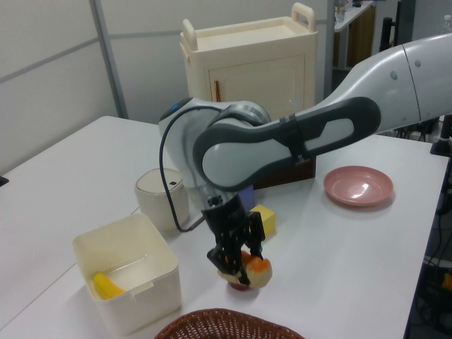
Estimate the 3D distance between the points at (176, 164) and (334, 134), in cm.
27.1
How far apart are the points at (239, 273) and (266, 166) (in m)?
0.286
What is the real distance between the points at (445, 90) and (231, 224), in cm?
39.0
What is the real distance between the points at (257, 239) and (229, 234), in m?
0.082
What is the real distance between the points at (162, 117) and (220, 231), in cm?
22.3
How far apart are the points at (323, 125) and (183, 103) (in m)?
0.232
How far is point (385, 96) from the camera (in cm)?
56.1
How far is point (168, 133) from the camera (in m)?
0.685
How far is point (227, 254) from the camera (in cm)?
79.6
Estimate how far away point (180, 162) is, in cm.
70.2
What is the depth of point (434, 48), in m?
0.555
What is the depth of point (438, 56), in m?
0.548
